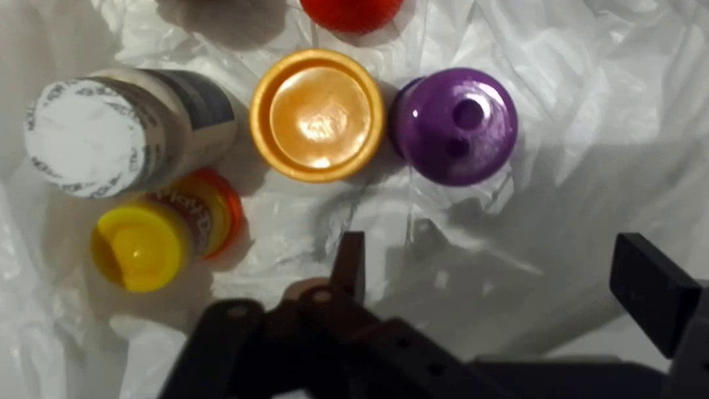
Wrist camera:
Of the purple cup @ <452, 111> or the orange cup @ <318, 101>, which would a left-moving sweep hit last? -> The orange cup
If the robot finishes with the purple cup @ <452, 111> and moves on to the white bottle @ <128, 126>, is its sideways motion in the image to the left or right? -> Left
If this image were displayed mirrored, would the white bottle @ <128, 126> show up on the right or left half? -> Right
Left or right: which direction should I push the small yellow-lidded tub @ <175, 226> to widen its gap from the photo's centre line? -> Left
